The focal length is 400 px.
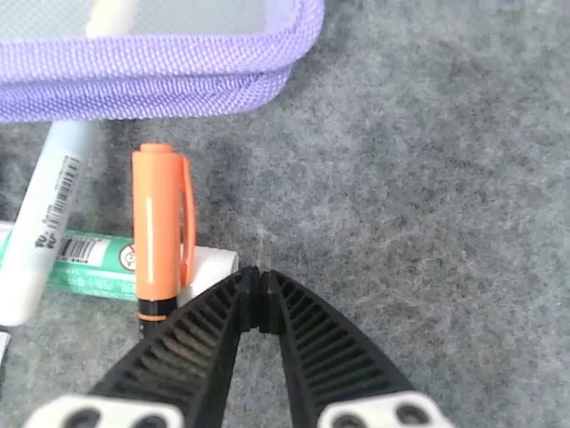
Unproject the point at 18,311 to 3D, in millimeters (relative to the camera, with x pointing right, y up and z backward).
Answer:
(-72, -25, -104)

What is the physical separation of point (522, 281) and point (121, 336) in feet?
0.45

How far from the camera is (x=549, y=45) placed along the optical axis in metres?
0.15

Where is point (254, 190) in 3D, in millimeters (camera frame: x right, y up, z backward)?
(-14, 8, -141)

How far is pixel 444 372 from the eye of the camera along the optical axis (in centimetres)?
13.4

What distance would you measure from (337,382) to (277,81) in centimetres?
8.4

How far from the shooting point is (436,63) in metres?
0.15

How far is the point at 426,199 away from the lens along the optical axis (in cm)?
14.3

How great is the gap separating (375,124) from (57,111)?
0.10 meters

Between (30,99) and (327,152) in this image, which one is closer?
(30,99)

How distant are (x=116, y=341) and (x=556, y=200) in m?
0.16

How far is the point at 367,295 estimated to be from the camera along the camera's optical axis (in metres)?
0.14

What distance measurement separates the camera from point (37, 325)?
5.24 inches

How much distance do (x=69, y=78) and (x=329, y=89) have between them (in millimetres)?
84

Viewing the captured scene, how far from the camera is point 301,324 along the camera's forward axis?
0.347ft

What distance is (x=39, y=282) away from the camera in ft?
0.36

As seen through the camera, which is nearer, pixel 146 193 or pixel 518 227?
pixel 146 193

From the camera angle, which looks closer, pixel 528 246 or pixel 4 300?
pixel 4 300

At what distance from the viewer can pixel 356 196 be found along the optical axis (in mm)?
142

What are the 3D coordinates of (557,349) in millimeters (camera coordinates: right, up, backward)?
(89, -46, -136)

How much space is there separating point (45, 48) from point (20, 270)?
0.06 m
